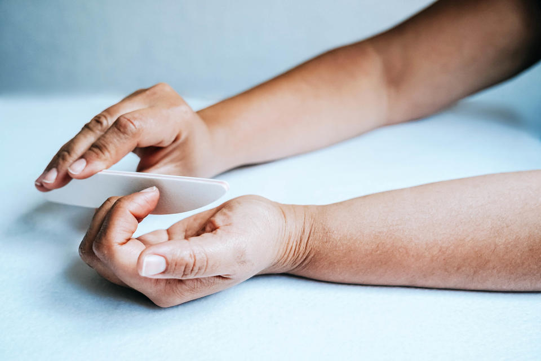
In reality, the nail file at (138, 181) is 3.1 centimeters wide.
